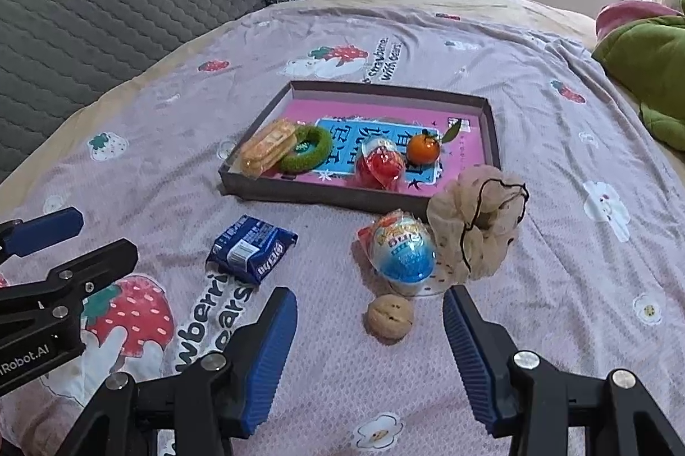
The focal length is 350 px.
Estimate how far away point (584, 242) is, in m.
0.31
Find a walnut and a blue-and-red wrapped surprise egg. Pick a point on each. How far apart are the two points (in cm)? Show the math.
Walnut: pixel (389, 316), depth: about 23.6 cm
Blue-and-red wrapped surprise egg: pixel (403, 253), depth: about 25.1 cm
Difference in the image plane: about 4.5 cm
Depth difference = 25.1 - 23.6 = 1.5 cm
Straight-line distance = sqrt(difference in the image plane^2 + depth difference^2) = sqrt(4.5^2 + 1.5^2) = 4.7 cm
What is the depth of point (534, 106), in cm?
50.7
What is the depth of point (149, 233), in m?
0.32
